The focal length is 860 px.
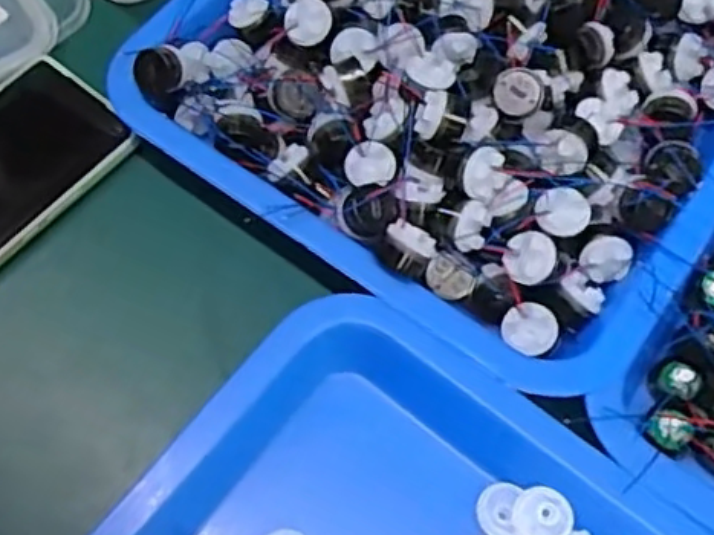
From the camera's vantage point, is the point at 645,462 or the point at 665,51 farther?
the point at 665,51

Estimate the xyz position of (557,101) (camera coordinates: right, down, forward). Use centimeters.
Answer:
(8.8, -7.4, 39.0)

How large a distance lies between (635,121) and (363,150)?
0.121 m

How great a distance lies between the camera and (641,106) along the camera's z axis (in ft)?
1.285

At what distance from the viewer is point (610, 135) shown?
14.65 inches

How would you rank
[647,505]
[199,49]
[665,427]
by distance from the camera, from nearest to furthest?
[647,505] → [665,427] → [199,49]

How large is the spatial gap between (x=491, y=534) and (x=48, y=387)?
189 millimetres

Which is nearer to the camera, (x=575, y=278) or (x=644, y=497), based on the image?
(x=644, y=497)

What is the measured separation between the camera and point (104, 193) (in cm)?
39.1

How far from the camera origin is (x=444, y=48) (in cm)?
39.0

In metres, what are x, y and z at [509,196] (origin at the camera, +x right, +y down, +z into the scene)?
(0.062, -0.029, 0.358)

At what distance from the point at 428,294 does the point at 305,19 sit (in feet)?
0.447

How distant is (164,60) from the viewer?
0.379m

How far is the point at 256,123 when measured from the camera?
0.379 metres

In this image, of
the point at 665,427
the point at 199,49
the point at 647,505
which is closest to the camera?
the point at 647,505

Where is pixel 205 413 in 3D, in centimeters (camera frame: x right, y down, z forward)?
(-5.7, 5.5, 32.1)

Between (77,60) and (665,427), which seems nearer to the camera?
(665,427)

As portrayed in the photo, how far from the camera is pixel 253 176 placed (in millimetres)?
378

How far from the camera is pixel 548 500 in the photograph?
32.7 centimetres

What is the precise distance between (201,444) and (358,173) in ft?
0.430

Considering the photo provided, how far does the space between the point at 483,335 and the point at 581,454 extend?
56 millimetres

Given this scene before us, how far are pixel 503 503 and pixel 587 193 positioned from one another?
0.424ft

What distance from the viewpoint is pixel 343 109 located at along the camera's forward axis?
1.196 ft
